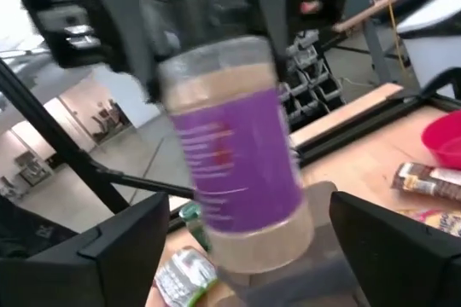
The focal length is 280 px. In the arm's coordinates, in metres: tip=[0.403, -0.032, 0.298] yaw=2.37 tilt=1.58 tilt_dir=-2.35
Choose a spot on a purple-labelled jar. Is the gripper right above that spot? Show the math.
Purple-labelled jar: at (234, 149)
Where the gripper would land: (249, 202)
Gap right in the image ≈ 0.006 m (measured in the arm's xy plane; from this camera angle, the point appears left of the landing spot)
Gap up in the image ≈ 0.001 m
Image right, in the arm's axes = (cos(yaw), sin(yaw)) = (cos(2.37), sin(2.37)) = (-0.717, 0.697)
Image up, in the arm's axes = (-sin(yaw), cos(yaw)) = (-0.697, -0.717)
Move = gap right * image right + gap up * image up = 0.006 * (-0.717, 0.697) + 0.001 * (-0.697, -0.717) = (-0.005, 0.003) m
Goal = tip + move = (0.403, -0.032) + (-0.005, 0.003) = (0.398, -0.029) m
Distance to move = sqrt((-0.005)^2 + 0.003^2) = 0.006 m
Lined up (within 0.02 m)? 0.006 < 0.02, so yes
